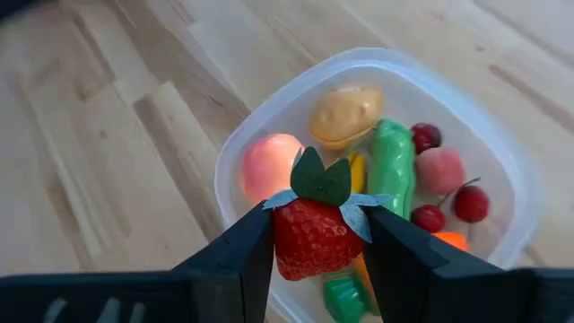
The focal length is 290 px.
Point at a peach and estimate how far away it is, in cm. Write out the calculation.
Location: (439, 164)
Edges: (440, 147), (440, 194)
Span in pixels = 194 - 147 = 47 px
Physical span ~ 3.0 cm
Distance = focal length * physical span / span in pixels = 290 * 3.0 / 47 = 18.5 cm
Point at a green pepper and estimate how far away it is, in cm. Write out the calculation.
Location: (391, 170)
Edges: (370, 167), (413, 171)
Span in pixels = sqrt((413 - 370)**2 + (171 - 167)**2) = 43 px
Physical span ~ 2.7 cm
Distance = focal length * physical span / span in pixels = 290 * 2.7 / 43 = 18.2 cm
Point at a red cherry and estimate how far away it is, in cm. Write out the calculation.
Location: (427, 137)
Edges: (412, 140), (440, 132)
Span in pixels = sqrt((440 - 412)**2 + (140 - 132)**2) = 29 px
Physical span ~ 2.1 cm
Distance = focal length * physical span / span in pixels = 290 * 2.1 / 29 = 21.0 cm
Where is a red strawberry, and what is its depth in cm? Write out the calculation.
Location: (319, 245)
Edges: (308, 199), (325, 272)
Span in pixels = sqrt((325 - 308)**2 + (272 - 199)**2) = 75 px
Physical span ~ 2.3 cm
Distance = focal length * physical span / span in pixels = 290 * 2.3 / 75 = 8.9 cm
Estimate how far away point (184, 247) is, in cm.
21.6
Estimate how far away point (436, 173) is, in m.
0.186
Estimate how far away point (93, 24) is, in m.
0.346
